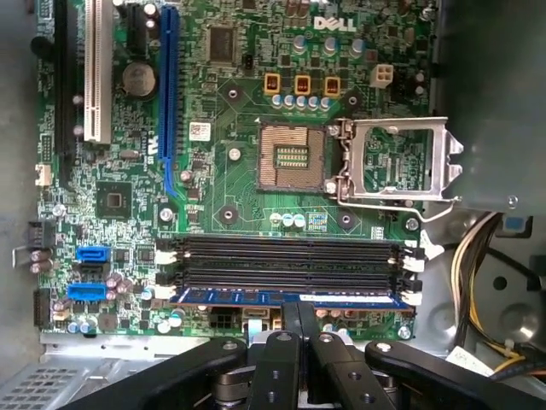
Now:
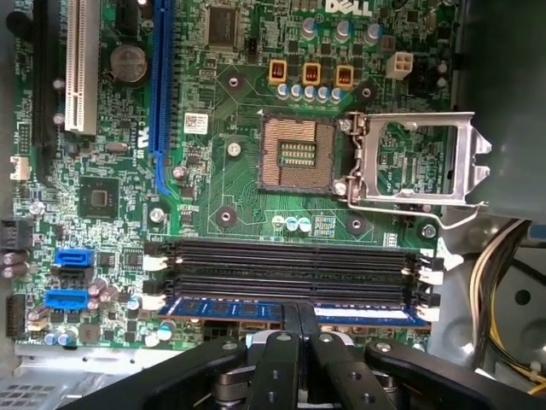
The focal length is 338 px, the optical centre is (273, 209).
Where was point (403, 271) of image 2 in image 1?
[389, 260]
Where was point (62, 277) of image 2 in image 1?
[83, 271]
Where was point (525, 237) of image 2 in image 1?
[499, 228]
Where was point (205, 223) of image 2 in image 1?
[209, 221]
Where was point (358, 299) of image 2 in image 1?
[349, 287]
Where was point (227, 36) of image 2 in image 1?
[226, 52]
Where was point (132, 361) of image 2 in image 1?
[146, 348]
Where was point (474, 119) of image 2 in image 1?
[448, 123]
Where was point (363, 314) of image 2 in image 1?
[353, 300]
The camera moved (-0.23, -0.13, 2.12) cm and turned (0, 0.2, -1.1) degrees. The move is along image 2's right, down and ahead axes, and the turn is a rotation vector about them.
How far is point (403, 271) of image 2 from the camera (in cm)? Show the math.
Same point in image 1: (389, 260)
Lens distortion: small
Corrected for the turn = (389, 260) rotated by (0, -0.2, 1.1) degrees = (387, 262)
Disparity in x = 387 - 403 = -16 px
Pixels from centre = 387 - 273 = 114 px
Depth = (focal length · move right - pixels from centre · move ahead) / disparity = (338 · (-0.23) - 114 · 2.12) / (-16) = (-77.74 - 241.68) / (-16) = -319.42 / (-16) = 20.0 cm
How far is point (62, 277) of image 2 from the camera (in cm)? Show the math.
Same point in image 1: (83, 271)
Lens distortion: small
Corrected for the turn = (83, 271) rotated by (0, -0.2, 1.1) degrees = (80, 267)
Disparity in x = 80 - 62 = 18 px
Pixels from centre = 80 - 273 = -193 px
Depth = (focal length · move right - pixels from centre · move ahead) / disparity = (338 · (-0.23) - (-193) · 2.12) / 18 = (-77.74 - (-409.16)) / 18 = 331.42 / 18 = 18.4 cm
